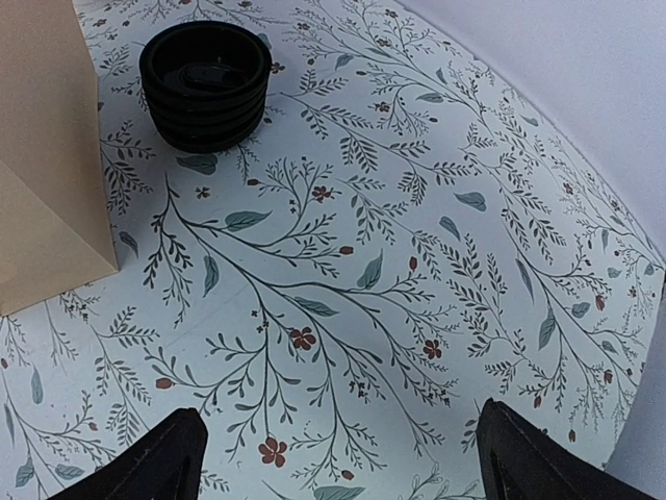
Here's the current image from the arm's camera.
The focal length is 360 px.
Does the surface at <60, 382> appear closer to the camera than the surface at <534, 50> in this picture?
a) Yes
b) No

a

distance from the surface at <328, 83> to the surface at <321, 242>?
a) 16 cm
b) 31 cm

a

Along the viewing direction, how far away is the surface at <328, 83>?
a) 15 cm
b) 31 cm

b

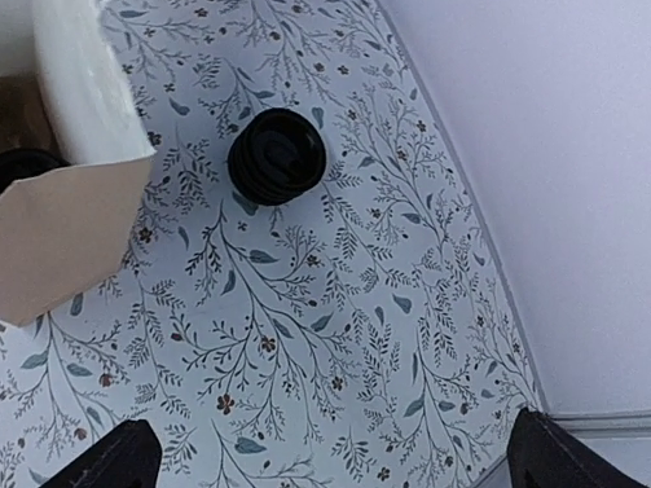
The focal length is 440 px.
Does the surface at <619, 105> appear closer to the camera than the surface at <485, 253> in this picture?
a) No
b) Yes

b

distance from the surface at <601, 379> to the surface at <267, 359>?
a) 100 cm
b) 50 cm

b

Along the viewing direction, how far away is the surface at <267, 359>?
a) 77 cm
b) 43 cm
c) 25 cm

b

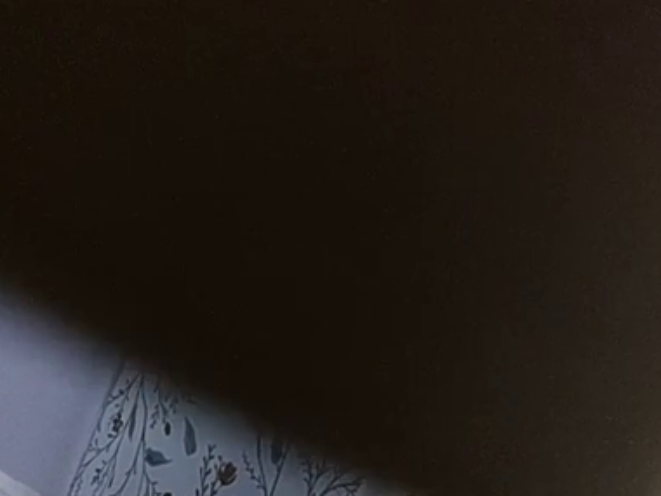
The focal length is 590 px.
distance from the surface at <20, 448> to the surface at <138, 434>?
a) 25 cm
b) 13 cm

b

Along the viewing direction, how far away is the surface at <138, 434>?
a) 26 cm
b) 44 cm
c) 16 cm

b

